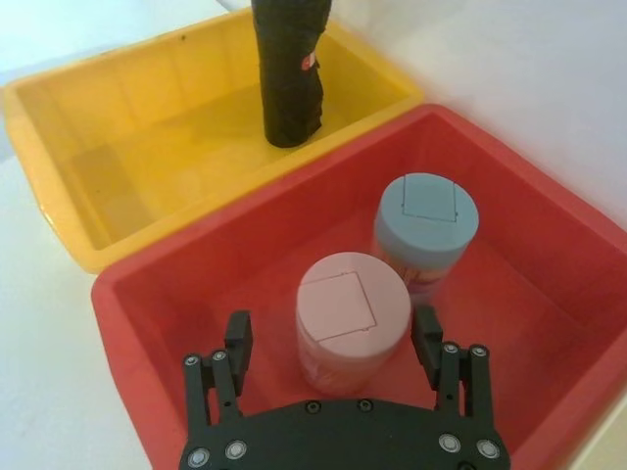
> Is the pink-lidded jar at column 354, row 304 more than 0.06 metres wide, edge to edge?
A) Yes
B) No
B) No
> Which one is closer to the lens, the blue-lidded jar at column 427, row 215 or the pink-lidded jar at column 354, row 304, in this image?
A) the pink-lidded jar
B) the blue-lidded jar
A) the pink-lidded jar
